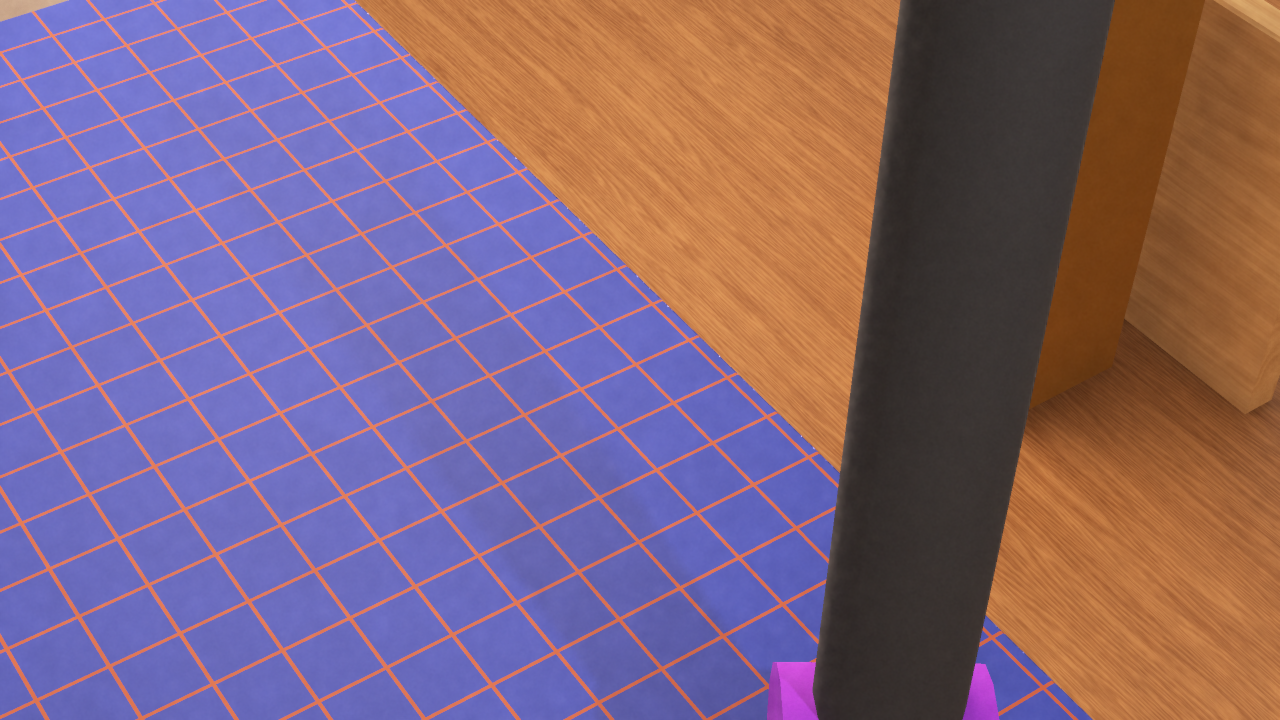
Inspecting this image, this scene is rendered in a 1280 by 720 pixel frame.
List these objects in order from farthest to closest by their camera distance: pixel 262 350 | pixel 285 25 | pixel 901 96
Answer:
1. pixel 285 25
2. pixel 262 350
3. pixel 901 96

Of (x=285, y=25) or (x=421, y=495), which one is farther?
(x=285, y=25)

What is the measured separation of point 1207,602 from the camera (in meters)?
2.32

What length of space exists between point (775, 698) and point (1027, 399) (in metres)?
0.23

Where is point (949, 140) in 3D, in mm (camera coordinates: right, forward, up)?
(98, 635, 69)

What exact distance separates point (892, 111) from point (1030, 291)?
0.259 feet

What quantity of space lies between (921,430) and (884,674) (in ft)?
0.45

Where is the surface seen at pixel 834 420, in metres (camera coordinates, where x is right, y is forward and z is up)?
(0.245, 2.527, -0.076)

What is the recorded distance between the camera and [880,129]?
2.98 meters

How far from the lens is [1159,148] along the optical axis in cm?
235.4

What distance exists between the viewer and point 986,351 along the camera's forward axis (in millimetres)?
689

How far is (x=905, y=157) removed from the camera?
0.65 meters

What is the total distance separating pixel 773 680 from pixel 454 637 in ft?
0.84

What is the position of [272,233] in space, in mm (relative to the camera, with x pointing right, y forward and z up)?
(-247, 1349, 85)

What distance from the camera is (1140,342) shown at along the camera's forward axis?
2647 millimetres

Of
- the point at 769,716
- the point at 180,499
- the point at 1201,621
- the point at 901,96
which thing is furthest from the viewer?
the point at 1201,621

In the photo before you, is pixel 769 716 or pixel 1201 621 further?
pixel 1201 621

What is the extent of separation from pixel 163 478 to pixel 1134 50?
137.1 centimetres

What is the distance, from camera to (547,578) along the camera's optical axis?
1.13 m

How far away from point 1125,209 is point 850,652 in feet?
5.52

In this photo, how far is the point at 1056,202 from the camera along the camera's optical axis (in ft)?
2.15

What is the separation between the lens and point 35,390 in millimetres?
1234

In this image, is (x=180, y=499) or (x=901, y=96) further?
(x=180, y=499)
